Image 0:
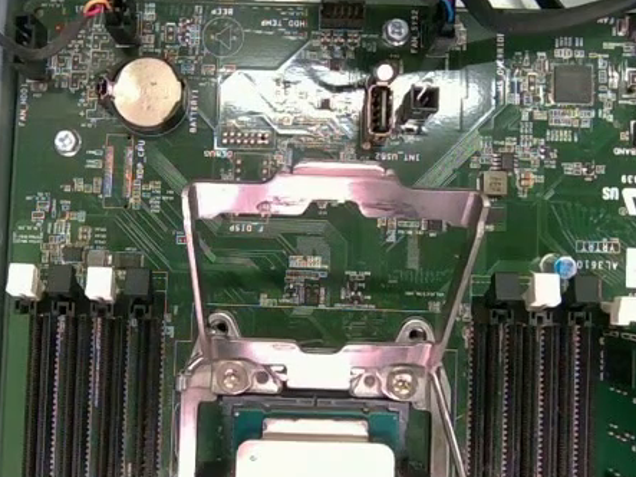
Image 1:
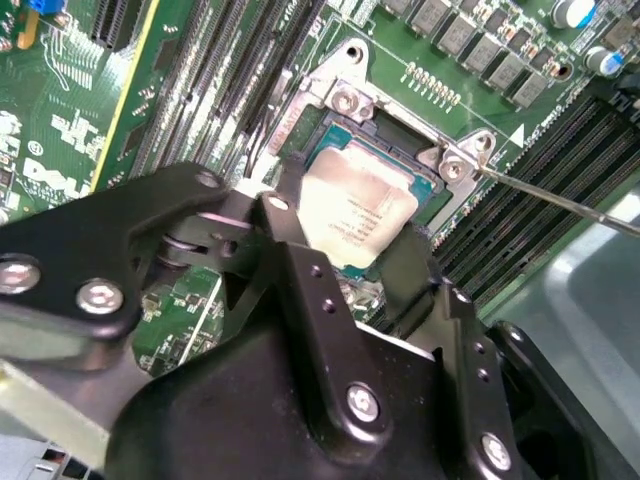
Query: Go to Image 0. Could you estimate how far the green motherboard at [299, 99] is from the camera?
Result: about 6.5 inches
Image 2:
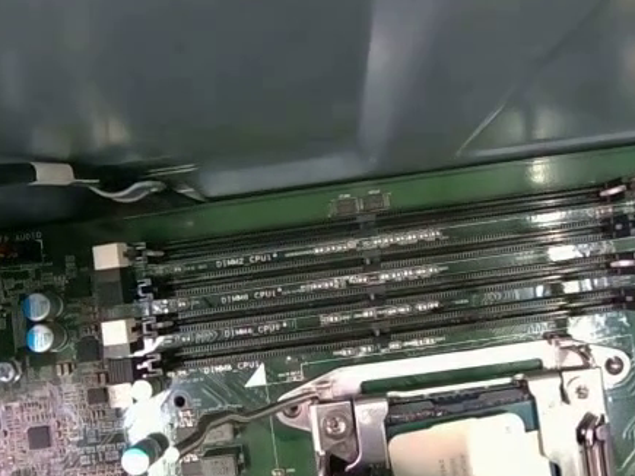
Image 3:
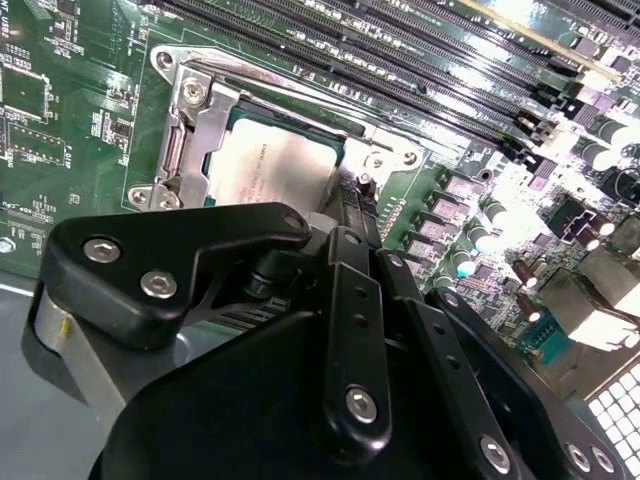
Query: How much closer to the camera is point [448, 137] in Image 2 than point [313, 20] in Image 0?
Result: 1.0 inches
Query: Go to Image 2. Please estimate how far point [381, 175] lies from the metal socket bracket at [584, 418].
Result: about 3.5 inches
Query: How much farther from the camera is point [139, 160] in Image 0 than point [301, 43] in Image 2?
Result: 3.2 inches
